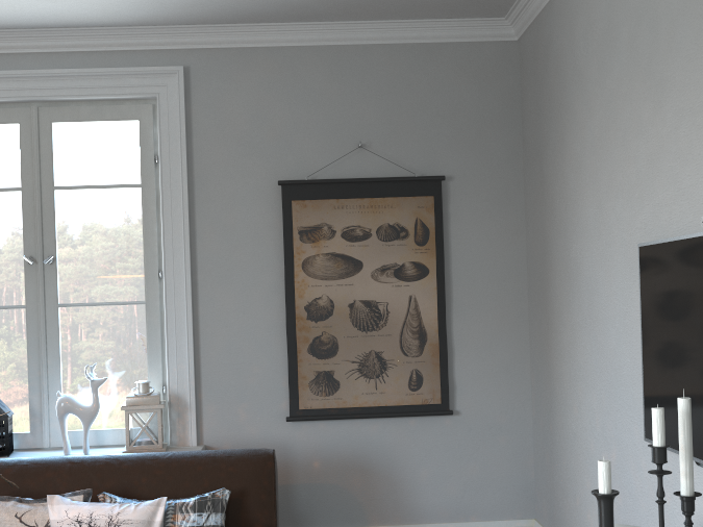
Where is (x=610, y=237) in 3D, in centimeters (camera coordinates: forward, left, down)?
(322, -90, -9)

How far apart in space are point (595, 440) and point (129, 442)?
2049mm

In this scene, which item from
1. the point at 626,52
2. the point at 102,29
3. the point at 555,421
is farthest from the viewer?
the point at 102,29

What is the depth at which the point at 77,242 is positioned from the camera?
14.4 feet

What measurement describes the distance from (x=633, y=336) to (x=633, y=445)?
36 centimetres

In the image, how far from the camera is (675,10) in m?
2.64

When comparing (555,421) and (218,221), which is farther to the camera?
(218,221)

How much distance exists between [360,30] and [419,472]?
83.2 inches

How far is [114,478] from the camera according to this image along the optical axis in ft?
12.1

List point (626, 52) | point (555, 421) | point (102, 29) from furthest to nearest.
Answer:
1. point (102, 29)
2. point (555, 421)
3. point (626, 52)

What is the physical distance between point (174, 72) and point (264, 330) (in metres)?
1.28

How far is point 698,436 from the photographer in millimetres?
2440

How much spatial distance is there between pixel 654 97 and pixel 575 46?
85cm

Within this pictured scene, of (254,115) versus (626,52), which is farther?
(254,115)

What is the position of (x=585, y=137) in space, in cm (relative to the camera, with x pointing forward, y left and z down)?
(348, -87, -47)

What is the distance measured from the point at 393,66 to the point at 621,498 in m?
2.29

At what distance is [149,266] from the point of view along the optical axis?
4.40m

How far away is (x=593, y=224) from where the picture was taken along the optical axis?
3416 millimetres

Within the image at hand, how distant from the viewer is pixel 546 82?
4013 mm

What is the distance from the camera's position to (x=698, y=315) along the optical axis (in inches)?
95.7

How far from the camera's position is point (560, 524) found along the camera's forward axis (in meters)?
3.95

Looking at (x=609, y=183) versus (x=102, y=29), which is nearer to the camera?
(x=609, y=183)

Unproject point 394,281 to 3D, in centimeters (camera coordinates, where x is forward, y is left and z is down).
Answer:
(437, -20, 9)
